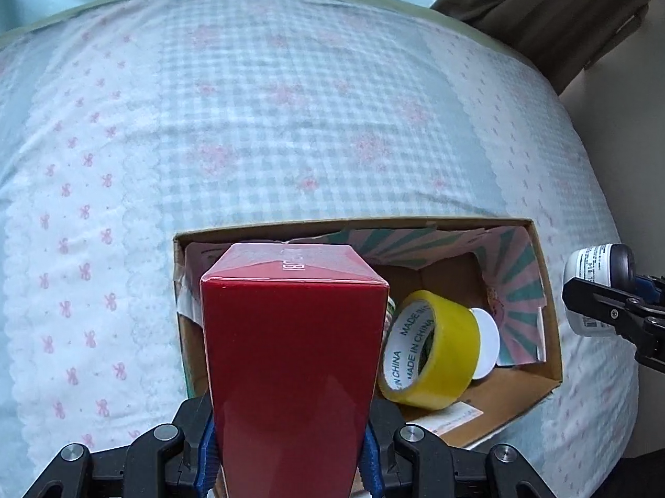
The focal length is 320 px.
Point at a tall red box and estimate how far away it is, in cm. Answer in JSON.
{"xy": [294, 319], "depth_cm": 7.6}
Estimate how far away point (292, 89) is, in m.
0.315
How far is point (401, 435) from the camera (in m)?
0.078
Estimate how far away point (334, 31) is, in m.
0.349
